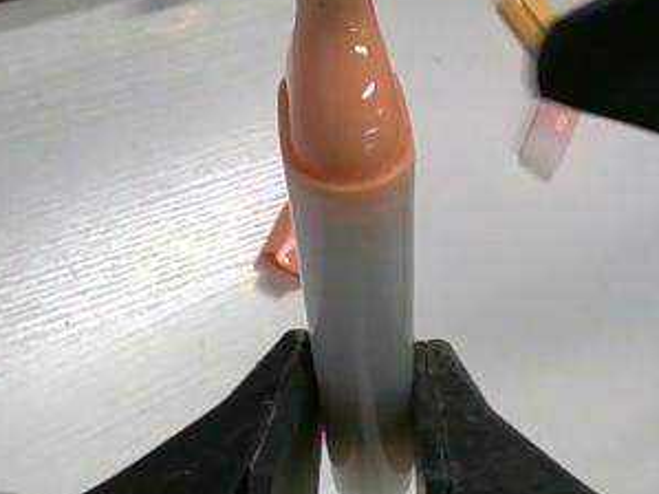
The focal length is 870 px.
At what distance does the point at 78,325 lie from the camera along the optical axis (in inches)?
13.86

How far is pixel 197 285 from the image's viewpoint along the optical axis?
0.38 m

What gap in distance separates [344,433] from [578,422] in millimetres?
327

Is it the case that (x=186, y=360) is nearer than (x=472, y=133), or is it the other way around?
(x=186, y=360)

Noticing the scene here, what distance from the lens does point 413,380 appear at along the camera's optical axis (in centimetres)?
12.1

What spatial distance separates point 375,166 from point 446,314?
1.099ft

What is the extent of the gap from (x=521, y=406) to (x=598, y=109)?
11.21 inches

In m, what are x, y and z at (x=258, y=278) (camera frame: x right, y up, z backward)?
(-0.031, -0.014, -0.388)

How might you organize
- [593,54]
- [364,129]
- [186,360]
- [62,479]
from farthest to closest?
[186,360], [62,479], [593,54], [364,129]

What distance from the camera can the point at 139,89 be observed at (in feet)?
1.32

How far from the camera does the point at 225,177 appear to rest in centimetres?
40.1

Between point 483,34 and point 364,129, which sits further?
point 483,34

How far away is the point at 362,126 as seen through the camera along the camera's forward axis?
0.09m

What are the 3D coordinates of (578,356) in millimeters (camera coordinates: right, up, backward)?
(129, -56, -436)

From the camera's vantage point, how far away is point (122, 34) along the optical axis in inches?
16.13

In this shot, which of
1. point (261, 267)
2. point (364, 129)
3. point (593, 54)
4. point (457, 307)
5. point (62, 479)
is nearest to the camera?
point (364, 129)

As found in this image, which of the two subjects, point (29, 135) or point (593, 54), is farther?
point (29, 135)

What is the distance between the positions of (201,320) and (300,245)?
0.28 metres

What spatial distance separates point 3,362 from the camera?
337 millimetres

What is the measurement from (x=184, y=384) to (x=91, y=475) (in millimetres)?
50

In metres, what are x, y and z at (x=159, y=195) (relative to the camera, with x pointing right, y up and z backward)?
(-0.074, 0.023, -0.386)

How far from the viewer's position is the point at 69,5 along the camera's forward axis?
40.5 cm

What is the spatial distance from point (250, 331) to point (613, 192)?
0.776 feet
